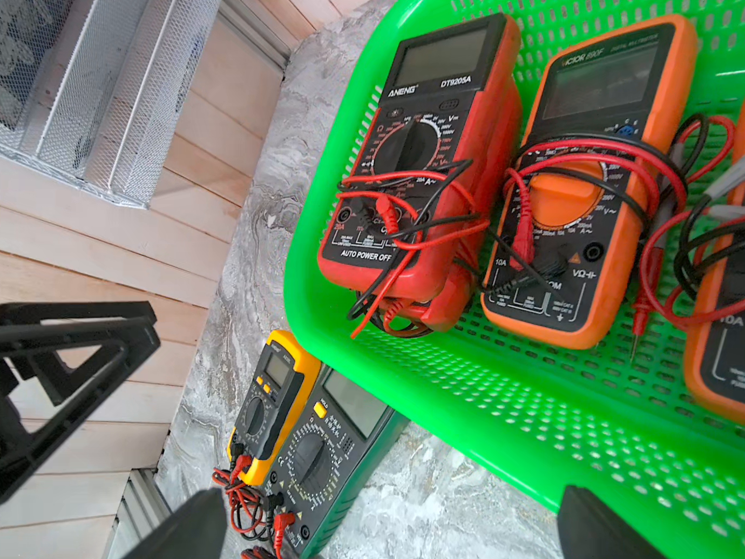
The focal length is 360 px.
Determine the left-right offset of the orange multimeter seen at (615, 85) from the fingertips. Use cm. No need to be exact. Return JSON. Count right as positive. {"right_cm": 12}
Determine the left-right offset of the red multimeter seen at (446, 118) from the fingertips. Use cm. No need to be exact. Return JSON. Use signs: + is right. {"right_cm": 3}
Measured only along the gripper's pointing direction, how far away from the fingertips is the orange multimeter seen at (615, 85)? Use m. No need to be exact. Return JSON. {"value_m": 0.17}
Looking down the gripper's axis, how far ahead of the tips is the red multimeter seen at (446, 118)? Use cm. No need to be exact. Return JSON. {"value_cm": 18}
